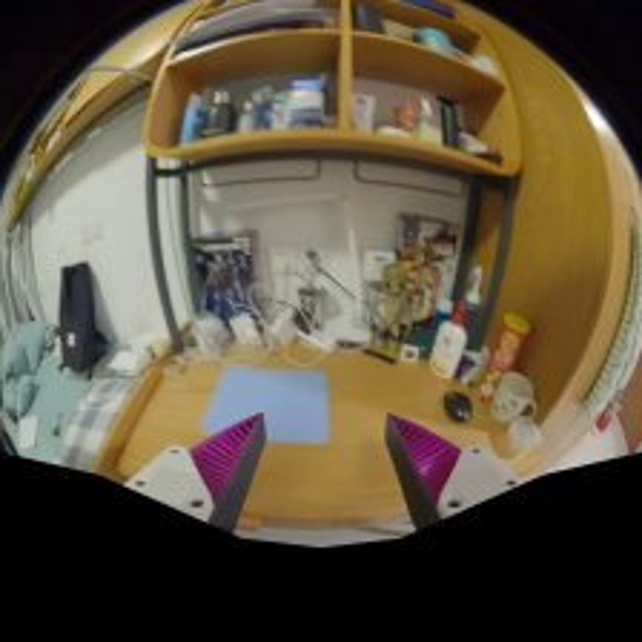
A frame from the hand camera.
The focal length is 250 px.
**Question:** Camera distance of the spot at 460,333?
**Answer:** 0.526 metres

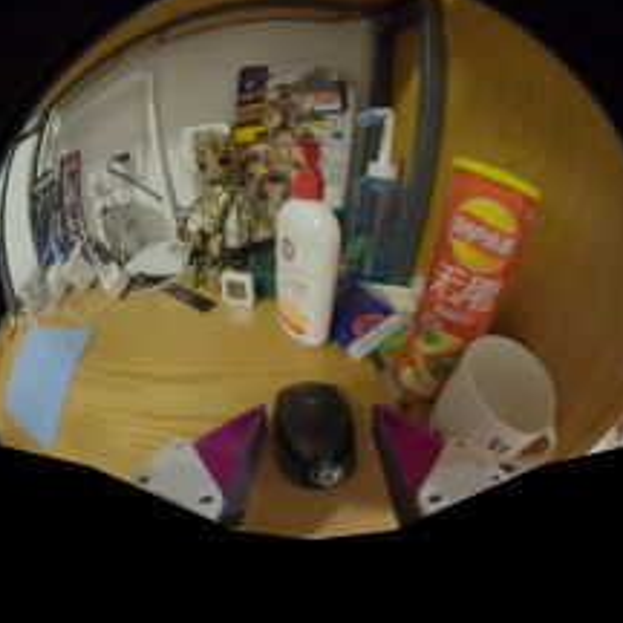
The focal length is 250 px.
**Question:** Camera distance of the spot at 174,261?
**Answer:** 0.395 metres

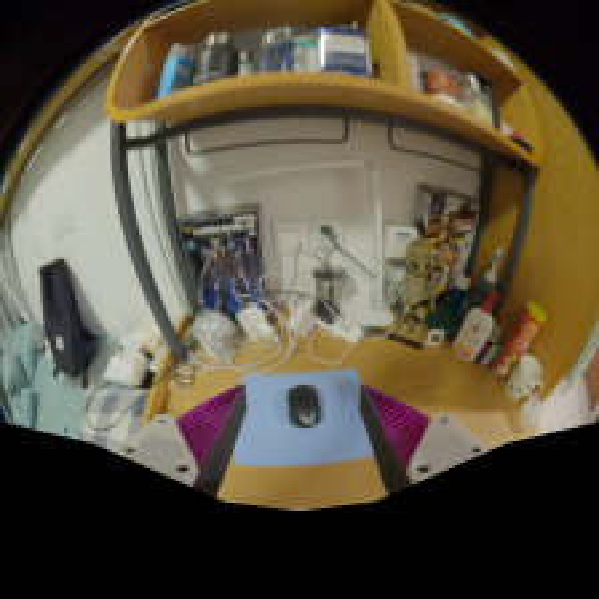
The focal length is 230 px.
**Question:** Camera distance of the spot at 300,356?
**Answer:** 0.547 metres

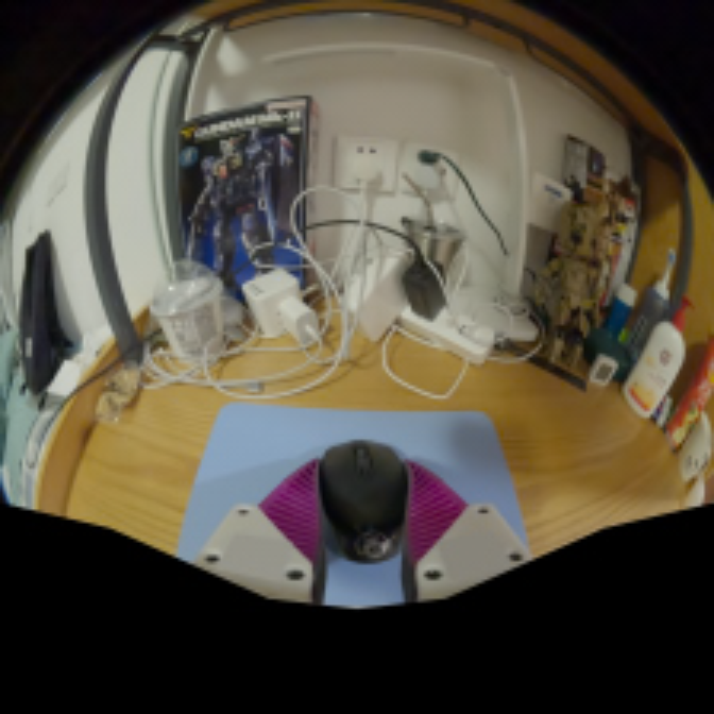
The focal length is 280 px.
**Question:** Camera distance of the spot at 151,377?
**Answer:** 0.269 metres

